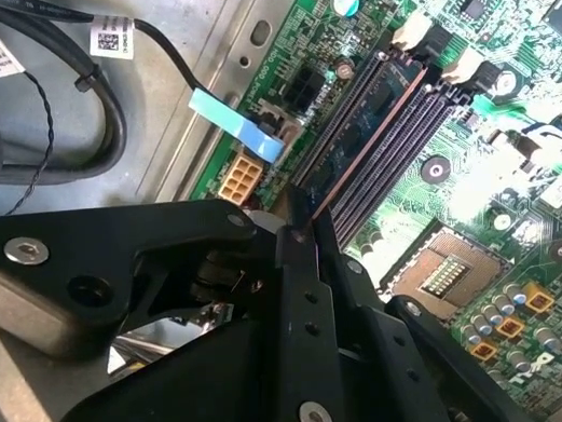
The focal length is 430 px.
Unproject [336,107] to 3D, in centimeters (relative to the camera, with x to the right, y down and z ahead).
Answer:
(2.0, -3.8, 15.7)

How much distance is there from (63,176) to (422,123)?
14.4 cm

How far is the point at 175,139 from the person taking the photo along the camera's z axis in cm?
17.8

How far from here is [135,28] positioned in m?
0.150

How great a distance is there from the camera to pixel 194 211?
0.347 feet

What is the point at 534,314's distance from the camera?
0.206 m

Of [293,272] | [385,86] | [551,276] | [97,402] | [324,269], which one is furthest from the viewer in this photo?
[551,276]

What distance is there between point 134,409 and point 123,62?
14.0cm

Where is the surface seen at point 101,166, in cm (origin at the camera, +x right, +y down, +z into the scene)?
(-7.4, -1.8, 17.8)

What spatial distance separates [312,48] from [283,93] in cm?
1.8

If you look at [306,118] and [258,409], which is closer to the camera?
[258,409]

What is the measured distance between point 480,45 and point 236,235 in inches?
4.42

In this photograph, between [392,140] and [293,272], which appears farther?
[392,140]

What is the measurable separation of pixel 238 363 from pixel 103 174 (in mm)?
137

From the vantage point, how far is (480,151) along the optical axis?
168 millimetres

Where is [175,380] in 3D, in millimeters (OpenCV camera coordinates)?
(-17, 27, 67)

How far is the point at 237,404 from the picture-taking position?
0.068 m

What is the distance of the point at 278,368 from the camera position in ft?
0.227

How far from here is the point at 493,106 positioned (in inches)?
6.27

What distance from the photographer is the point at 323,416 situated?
2.52 inches

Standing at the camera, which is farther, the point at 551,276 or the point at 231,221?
the point at 551,276

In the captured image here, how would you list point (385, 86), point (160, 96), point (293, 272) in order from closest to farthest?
point (293, 272) → point (385, 86) → point (160, 96)
